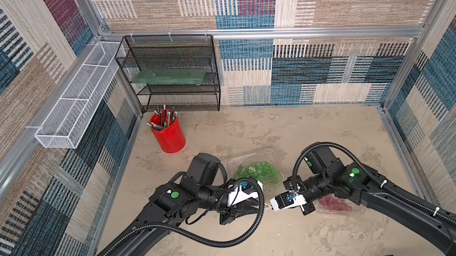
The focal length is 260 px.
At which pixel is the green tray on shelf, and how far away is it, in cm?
(151, 76), 100.0 cm
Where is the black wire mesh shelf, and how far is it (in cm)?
(162, 70), 109.2 cm
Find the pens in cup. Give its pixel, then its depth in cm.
(163, 119), 101.1 cm
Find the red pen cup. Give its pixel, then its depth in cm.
(166, 128), 97.2 cm
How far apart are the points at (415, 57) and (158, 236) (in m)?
1.116
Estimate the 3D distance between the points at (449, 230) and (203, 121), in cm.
95.9
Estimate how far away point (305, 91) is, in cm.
122.2
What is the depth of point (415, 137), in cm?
106.5
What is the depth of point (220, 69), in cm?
111.8
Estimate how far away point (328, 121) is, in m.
1.183
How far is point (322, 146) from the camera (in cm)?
60.3
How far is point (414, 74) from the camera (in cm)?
105.9
